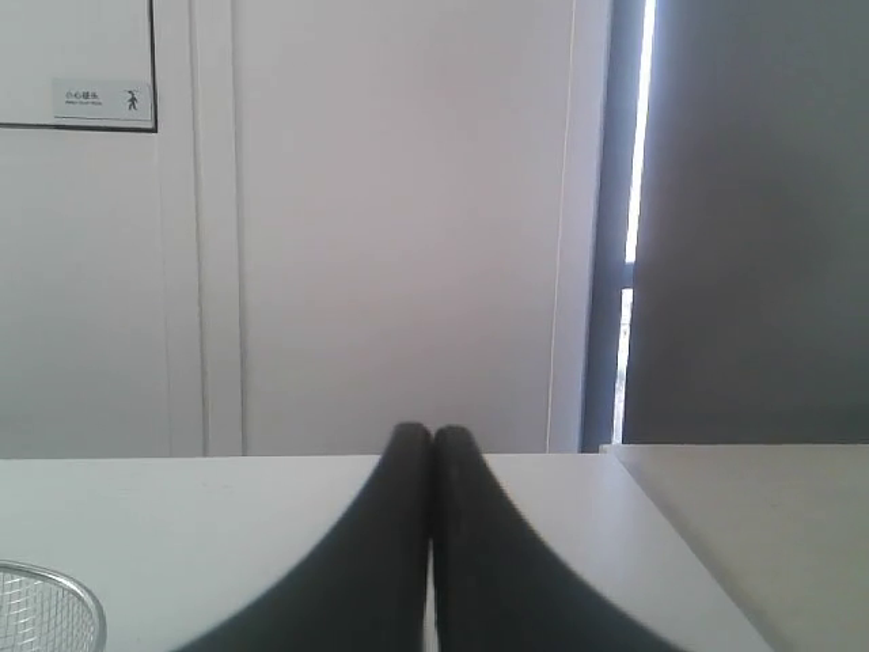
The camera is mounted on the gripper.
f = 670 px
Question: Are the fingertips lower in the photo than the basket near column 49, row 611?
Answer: no

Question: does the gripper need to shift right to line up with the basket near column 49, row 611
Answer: no

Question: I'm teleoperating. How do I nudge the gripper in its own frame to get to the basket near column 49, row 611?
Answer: 22.9 centimetres left / 24.7 centimetres down / 21.6 centimetres forward

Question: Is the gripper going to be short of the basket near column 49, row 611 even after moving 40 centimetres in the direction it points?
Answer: no

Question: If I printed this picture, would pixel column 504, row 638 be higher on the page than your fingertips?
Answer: no

